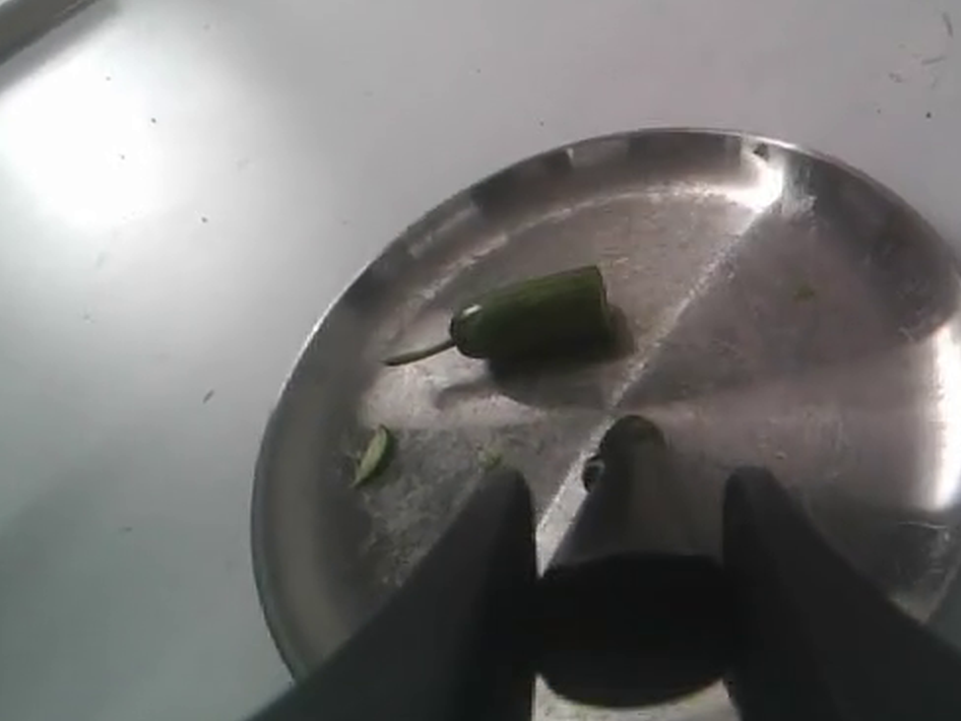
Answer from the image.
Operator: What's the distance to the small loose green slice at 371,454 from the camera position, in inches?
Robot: 13.6
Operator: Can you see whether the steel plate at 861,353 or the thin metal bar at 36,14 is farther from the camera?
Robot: thin metal bar
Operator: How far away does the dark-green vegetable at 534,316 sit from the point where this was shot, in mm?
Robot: 345
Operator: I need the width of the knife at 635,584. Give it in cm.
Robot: 2.3
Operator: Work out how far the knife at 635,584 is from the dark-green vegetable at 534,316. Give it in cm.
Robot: 24.1
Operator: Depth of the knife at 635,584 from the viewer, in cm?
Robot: 10.7
